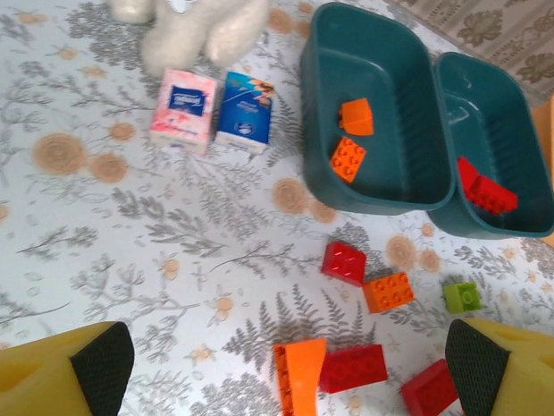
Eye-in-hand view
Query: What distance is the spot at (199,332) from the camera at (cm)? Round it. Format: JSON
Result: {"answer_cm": 30}
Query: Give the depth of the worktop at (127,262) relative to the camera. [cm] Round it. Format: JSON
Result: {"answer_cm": 29}
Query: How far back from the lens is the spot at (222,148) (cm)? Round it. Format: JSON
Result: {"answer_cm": 36}
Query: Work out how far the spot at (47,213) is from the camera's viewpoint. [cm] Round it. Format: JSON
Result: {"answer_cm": 28}
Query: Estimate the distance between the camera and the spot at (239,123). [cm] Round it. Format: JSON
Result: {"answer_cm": 34}
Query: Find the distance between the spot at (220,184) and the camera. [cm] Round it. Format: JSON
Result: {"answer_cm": 35}
